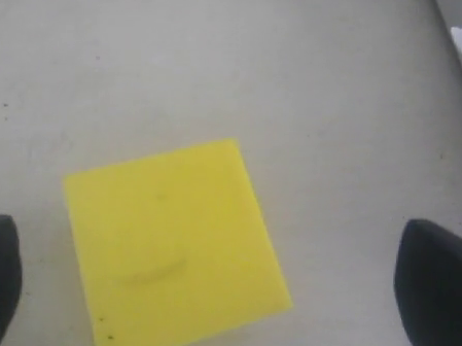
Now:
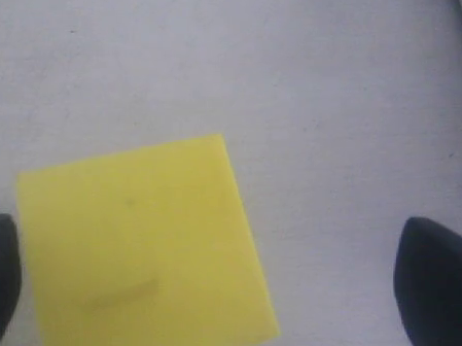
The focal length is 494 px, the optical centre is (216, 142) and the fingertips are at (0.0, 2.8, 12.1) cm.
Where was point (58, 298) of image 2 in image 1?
[103, 276]
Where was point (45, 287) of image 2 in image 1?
[92, 267]
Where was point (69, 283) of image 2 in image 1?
[111, 264]
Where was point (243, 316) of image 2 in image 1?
[260, 289]
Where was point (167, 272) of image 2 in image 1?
[192, 254]
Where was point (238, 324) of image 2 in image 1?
[255, 296]
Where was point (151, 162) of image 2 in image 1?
[175, 163]
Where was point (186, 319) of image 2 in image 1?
[211, 292]
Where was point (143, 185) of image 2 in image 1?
[169, 183]
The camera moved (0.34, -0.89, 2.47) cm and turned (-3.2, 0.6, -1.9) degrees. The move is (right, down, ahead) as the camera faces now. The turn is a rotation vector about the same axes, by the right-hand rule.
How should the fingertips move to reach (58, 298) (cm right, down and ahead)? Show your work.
In image 1: (103, 276)
Lens distortion: small
With the camera's turn undone = (103, 276) rotated by (3.2, -0.6, 1.9) degrees = (95, 243)
Shift in y = 243 − 298 = -55 px
Pixels from centre = 243 − 142 = 101 px
Depth = (focal length × move down − pixels from centre × move ahead) ÷ shift = (494 × (-0.89) − 101 × 2.47) ÷ (-55) = (-439.66 − 249.47) ÷ (-55) = -689.13 ÷ (-55) = 12.5 cm
Right of the camera = (x − centre x) × depth ÷ focal length = (58 − 216) × 12.5 ÷ 494 = -4.0 cm
Down from the camera = (y − centre y) × depth ÷ focal length = (298 − 142) × 12.5 ÷ 494 = 3.9 cm
Offset = (right, down, depth) − fingertips = (-4.0, 3.9, 12.5) − (0.0, 2.8, 12.1) = (-4.0, 1.1, 0.4) cm
Between the fingers? maybe
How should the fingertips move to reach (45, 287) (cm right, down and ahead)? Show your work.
In image 1: (92, 267)
Lens distortion: small
With the camera's turn undone = (92, 267) rotated by (3.2, -0.6, 1.9) degrees = (84, 234)
Shift in y = 234 − 287 = -53 px
Pixels from centre = 234 − 142 = 92 px
Depth = (focal length × move down − pixels from centre × move ahead) ÷ shift = (494 × (-0.89) − 92 × 2.47) ÷ (-53) = (-439.66 − 227.24) ÷ (-53) = -666.9 ÷ (-53) = 12.6 cm
Right of the camera = (x − centre x) × depth ÷ focal length = (45 − 216) × 12.6 ÷ 494 = -4.4 cm
Down from the camera = (y − centre y) × depth ÷ focal length = (287 − 142) × 12.6 ÷ 494 = 3.7 cm
Offset = (right, down, depth) − fingertips = (-4.4, 3.7, 12.6) − (0.0, 2.8, 12.1) = (-4.4, 0.9, 0.5) cm
Between the fingers? maybe
